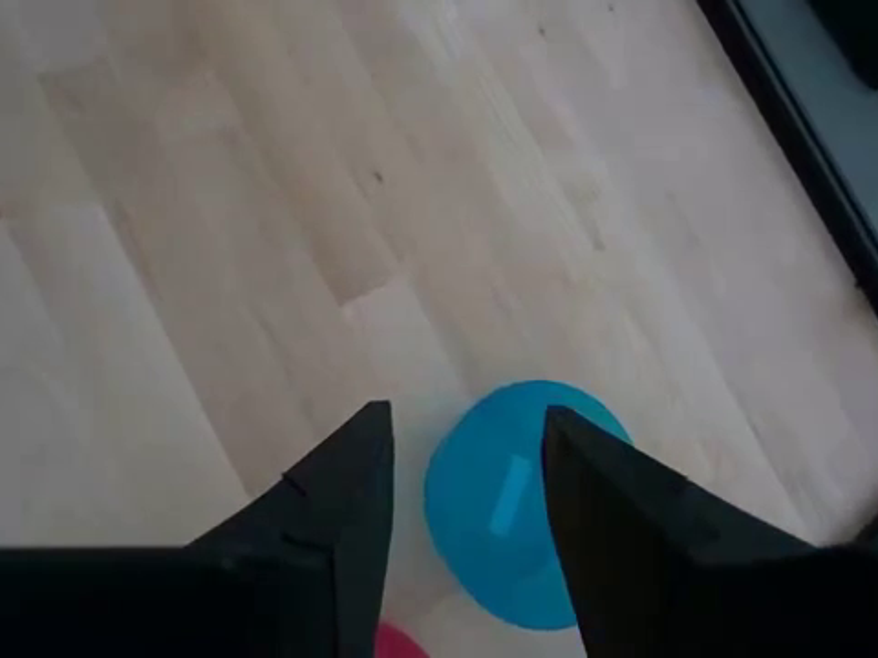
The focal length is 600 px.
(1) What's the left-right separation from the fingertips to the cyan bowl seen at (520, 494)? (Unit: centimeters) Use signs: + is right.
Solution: 5.4
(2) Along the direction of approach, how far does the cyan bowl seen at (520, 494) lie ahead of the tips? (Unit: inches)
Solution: 7.3
